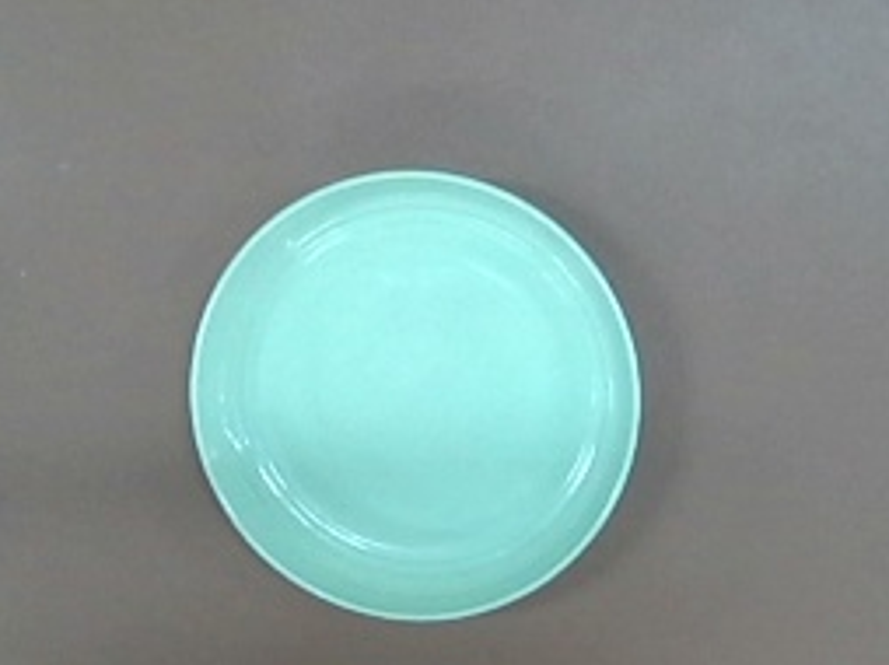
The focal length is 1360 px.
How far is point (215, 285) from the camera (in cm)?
61.5
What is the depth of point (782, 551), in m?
0.622
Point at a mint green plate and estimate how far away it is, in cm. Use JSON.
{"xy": [418, 362], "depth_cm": 61.4}
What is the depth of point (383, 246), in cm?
60.4
